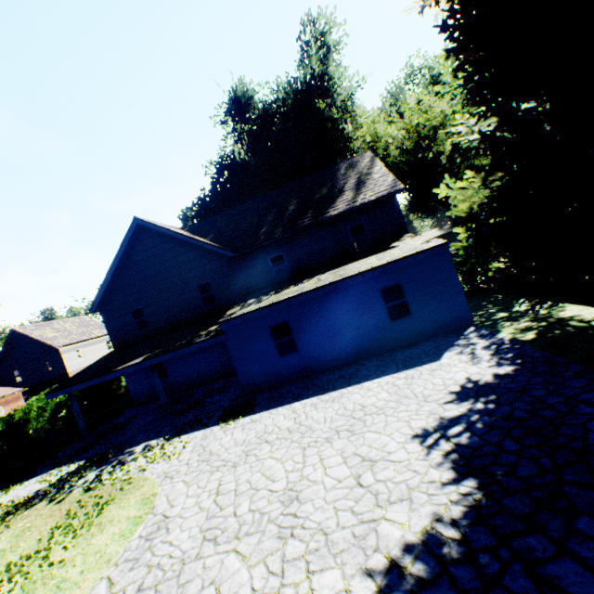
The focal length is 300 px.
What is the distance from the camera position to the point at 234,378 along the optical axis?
17.4m

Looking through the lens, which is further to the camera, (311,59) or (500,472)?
(311,59)

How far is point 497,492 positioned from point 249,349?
10.4m

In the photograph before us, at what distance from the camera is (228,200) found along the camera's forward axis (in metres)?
33.9

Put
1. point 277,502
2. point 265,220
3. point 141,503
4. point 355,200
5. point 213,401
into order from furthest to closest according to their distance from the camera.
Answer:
point 265,220, point 355,200, point 213,401, point 141,503, point 277,502

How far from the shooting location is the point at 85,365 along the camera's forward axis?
40812 mm

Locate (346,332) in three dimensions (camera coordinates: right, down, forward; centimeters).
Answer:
(212, 152, 1267)

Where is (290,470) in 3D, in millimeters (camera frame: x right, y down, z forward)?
(-132, 3786, 6496)

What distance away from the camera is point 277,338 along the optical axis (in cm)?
1341

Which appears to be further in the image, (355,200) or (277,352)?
(355,200)

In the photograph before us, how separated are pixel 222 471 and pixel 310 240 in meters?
13.0

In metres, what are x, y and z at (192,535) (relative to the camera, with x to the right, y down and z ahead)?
(-1.96, 4.46, 5.57)

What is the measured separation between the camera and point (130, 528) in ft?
21.2

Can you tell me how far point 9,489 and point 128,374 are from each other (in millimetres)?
8612

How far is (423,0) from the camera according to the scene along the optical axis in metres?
8.66

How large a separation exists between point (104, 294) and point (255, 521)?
1930cm

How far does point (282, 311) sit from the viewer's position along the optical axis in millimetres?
13008

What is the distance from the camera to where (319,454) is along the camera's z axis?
6.70 meters

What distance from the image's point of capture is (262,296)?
15227 millimetres

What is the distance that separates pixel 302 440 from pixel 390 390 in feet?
9.63

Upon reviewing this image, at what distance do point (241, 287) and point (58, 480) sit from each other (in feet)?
38.6

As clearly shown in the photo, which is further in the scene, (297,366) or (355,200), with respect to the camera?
(355,200)

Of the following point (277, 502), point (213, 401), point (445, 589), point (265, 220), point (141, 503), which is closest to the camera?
point (445, 589)
